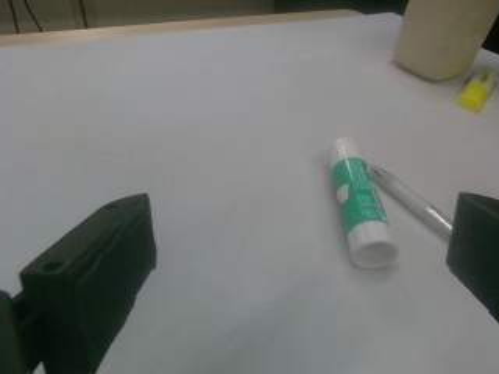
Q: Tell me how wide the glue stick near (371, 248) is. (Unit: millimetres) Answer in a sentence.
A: A gripper closing on the glue stick near (371, 248) needs an opening of about 23 millimetres.
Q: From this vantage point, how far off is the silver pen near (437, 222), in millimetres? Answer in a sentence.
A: The z-distance from the camera to the silver pen near (437, 222) is 216 millimetres.
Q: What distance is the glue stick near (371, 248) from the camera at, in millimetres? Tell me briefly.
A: The glue stick near (371, 248) sits 179 millimetres from the camera.
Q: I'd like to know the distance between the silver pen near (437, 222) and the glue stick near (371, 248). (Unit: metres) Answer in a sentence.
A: The direct distance between the silver pen near (437, 222) and the glue stick near (371, 248) works out to 0.066 metres.
